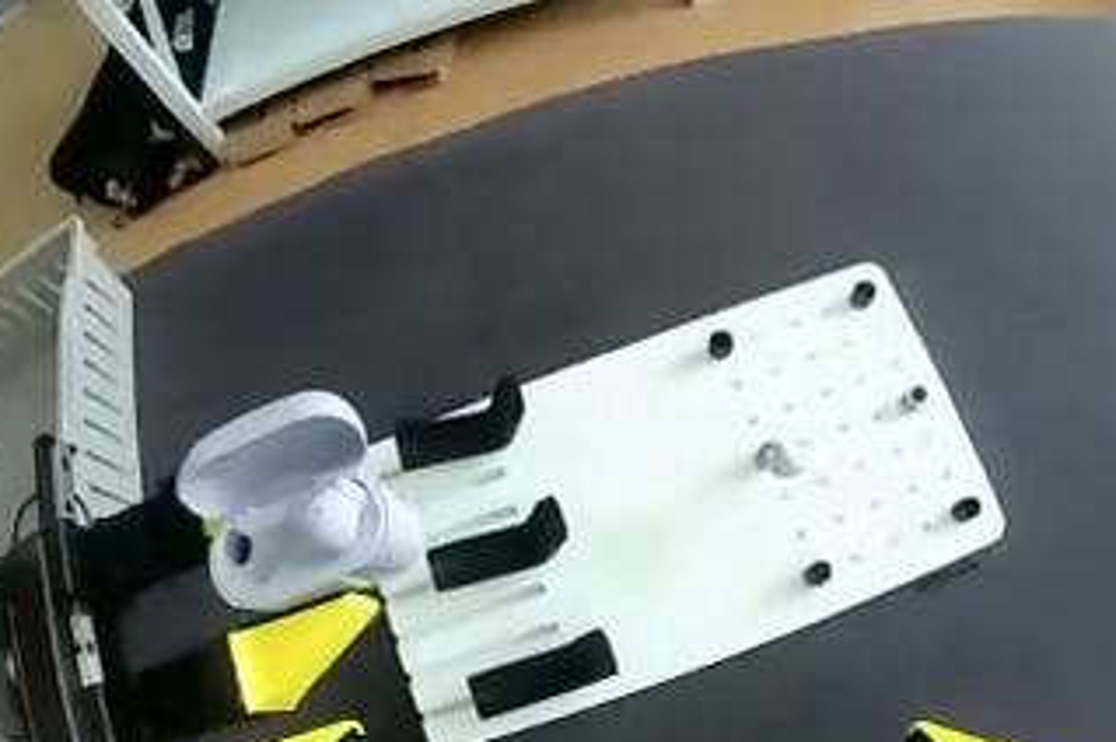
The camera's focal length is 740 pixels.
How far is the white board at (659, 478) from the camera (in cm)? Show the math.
True span ~ 15.6 cm
Opposite edges: (613, 355), (726, 656)
Apparent span = sqrt((726 - 613)**2 + (656 - 355)**2) = 322 px
Distance from the camera = focal length * true span / apparent span = 740 * 15.6 / 322 = 35.9 cm
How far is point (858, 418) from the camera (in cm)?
35.3
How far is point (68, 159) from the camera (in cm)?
123.1
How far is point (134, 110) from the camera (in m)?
1.213
